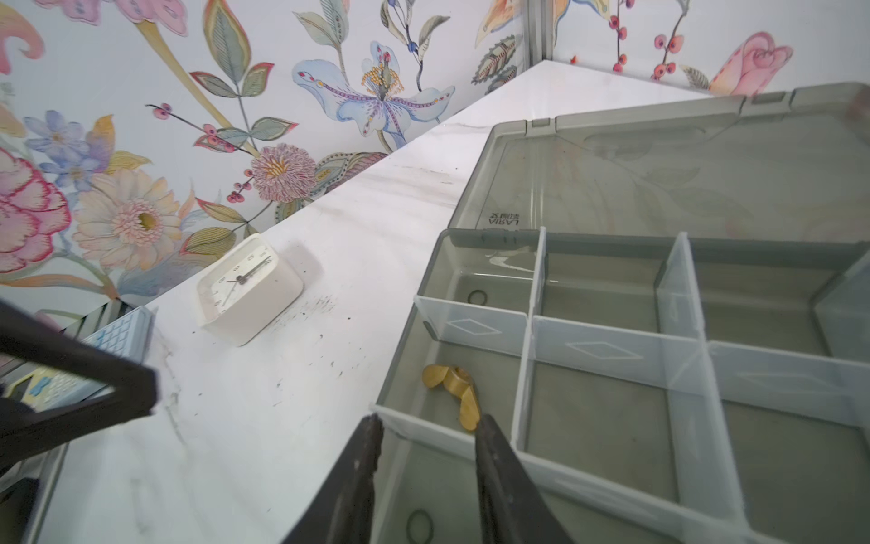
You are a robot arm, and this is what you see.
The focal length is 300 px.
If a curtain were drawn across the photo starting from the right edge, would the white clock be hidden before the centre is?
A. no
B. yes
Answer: A. no
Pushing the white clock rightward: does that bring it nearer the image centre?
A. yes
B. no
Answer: A. yes
